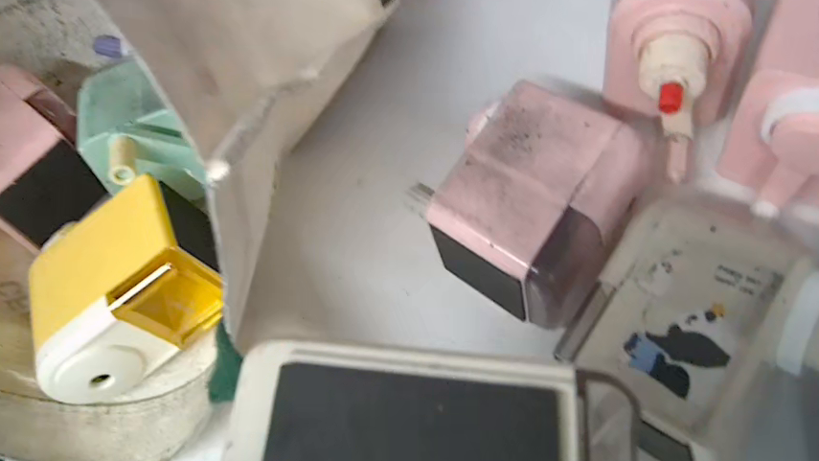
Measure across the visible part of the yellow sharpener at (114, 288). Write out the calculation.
Real size ≈ 7.1 cm
Opposite edges: (69, 227), (166, 360)
Apparent size = √((166 - 69)² + (360 - 227)²) = 165 px
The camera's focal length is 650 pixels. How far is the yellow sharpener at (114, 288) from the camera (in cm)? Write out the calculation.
Distance = focal length · real size / apparent size = 650 · 7.1 / 165 = 28.0 cm
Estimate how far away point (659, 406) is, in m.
0.210
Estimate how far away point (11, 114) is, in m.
0.334
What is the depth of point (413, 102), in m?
0.355
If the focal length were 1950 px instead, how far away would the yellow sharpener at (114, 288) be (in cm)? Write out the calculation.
Distance = focal length · real size / apparent size = 1950 · 7.1 / 165 = 83.9 cm
